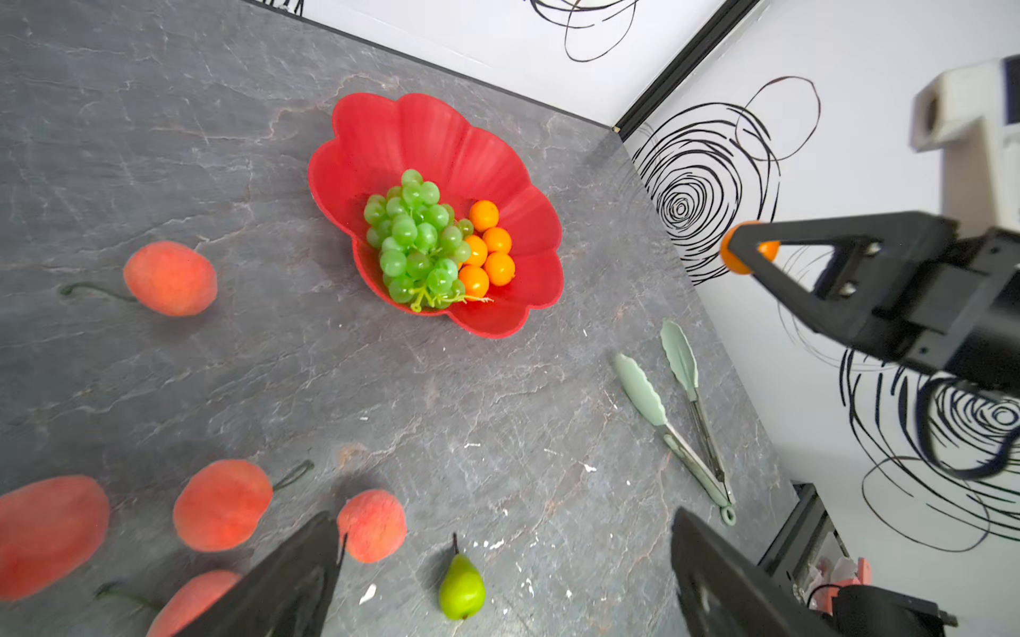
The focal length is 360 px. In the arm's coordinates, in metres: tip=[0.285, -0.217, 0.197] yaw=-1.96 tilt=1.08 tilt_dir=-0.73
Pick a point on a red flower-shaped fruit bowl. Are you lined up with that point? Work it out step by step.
Red flower-shaped fruit bowl: at (405, 134)
Going straight down, the gripper lands at: (363, 537)
Gap right in the image: about -0.021 m, after correcting for the viewing angle (in raw pixels, the point is right of the landing spot)
Gap up in the image: about 0.337 m
Image right, in the arm's axes = (cos(yaw), sin(yaw)) = (cos(-1.96), sin(-1.96)) = (-0.379, -0.925)
Image up, in the arm's axes = (-sin(yaw), cos(yaw)) = (0.925, -0.379)
Move = gap right * image right + gap up * image up = -0.021 * (-0.379, -0.925) + 0.337 * (0.925, -0.379) = (0.320, -0.108) m
Target = tip + move = (0.285, -0.217) + (0.320, -0.108) = (0.605, -0.325) m
Length of the move = sqrt(0.320^2 + (-0.108)^2) = 0.338 m
Lined up (within 0.02 m)? 0.338 >= 0.02, so no
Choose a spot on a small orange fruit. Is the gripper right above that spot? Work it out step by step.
Small orange fruit: at (476, 290)
Going straight down, the gripper lands at: (363, 537)
Gap right in the image: about 0.071 m
Gap up in the image: about 0.191 m
Image right, in the arm's axes = (cos(yaw), sin(yaw)) = (cos(-1.96), sin(-1.96)) = (-0.379, -0.925)
Image up, in the arm's axes = (-sin(yaw), cos(yaw)) = (0.925, -0.379)
Move = gap right * image right + gap up * image up = 0.071 * (-0.379, -0.925) + 0.191 * (0.925, -0.379) = (0.150, -0.138) m
Target = tip + move = (0.285, -0.217) + (0.150, -0.138) = (0.435, -0.355) m
Length of the move = sqrt(0.150^2 + (-0.138)^2) = 0.204 m
Lined up (within 0.02 m)? 0.204 >= 0.02, so no
